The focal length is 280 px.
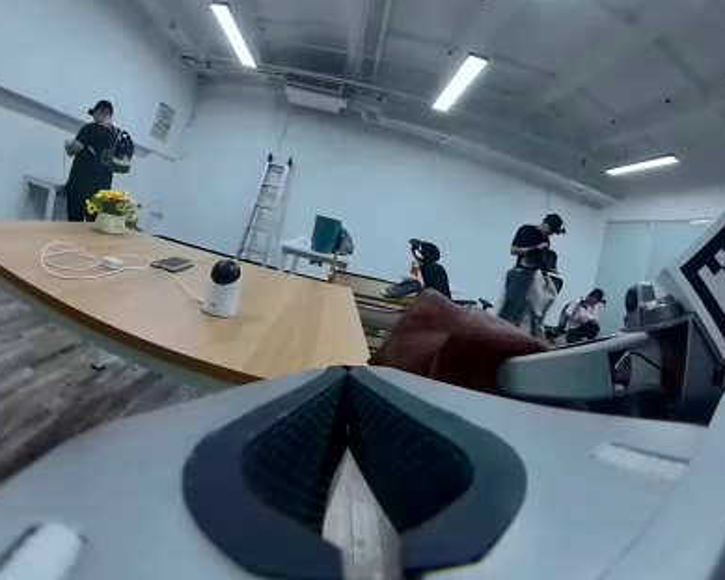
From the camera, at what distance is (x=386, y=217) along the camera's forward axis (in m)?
4.394

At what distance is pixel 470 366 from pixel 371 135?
4723 mm

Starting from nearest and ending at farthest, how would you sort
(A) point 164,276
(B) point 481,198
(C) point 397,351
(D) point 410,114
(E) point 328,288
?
(C) point 397,351 < (A) point 164,276 < (E) point 328,288 < (D) point 410,114 < (B) point 481,198

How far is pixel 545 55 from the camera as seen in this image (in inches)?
92.72

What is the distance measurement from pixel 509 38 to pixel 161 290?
3.999 metres

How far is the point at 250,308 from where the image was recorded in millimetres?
643

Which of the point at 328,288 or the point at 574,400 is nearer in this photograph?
the point at 574,400

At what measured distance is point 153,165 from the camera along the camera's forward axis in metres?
3.358

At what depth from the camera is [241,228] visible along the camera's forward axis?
13.736 ft

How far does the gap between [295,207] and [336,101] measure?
176.3cm

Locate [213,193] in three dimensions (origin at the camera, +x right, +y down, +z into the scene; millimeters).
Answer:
(-2444, -1517, 4043)

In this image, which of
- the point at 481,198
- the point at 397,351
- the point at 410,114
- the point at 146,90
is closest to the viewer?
the point at 397,351

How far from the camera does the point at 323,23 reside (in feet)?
8.070

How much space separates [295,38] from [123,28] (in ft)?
7.323

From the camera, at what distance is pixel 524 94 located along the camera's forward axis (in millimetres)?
3261

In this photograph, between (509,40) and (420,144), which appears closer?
(509,40)

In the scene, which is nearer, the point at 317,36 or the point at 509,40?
the point at 509,40

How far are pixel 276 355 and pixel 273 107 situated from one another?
190.62 inches

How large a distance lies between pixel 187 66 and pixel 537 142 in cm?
617.7

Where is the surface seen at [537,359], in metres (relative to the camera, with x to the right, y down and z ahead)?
(0.111, 0.048, 0.169)

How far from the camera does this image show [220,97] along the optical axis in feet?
12.364

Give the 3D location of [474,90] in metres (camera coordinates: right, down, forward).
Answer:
(1.793, -2.985, 3.502)

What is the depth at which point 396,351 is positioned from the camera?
22.3 cm
